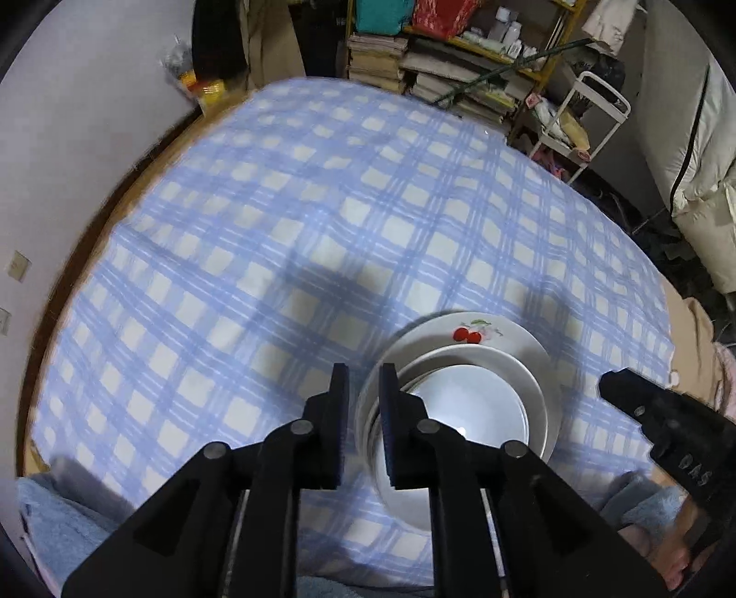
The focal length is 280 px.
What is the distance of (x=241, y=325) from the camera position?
0.23 m

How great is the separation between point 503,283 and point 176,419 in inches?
13.53

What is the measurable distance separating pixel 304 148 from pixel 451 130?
22.0 centimetres

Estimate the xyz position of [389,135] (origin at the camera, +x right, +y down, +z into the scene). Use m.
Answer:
(0.035, -0.221, 0.338)

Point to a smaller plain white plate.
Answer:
(475, 402)

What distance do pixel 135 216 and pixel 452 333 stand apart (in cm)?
40.2

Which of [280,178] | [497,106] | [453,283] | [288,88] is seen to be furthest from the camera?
[497,106]

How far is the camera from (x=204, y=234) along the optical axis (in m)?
0.26

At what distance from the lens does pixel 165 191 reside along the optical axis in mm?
289

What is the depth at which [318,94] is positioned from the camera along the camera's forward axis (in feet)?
1.22

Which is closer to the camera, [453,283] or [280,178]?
[453,283]

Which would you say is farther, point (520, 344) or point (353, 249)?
point (353, 249)

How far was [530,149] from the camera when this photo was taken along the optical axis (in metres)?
0.86

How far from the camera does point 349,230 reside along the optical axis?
10.73 inches

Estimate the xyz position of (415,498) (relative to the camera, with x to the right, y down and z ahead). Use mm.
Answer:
(35, 136, 157)

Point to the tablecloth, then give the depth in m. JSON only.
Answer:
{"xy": [276, 230], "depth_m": 0.263}

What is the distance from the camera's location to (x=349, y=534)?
0.601 ft

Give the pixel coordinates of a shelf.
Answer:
(460,51)

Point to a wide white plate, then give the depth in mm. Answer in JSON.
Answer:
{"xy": [506, 329], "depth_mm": 221}

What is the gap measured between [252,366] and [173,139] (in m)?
1.18

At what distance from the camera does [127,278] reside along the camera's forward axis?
238mm
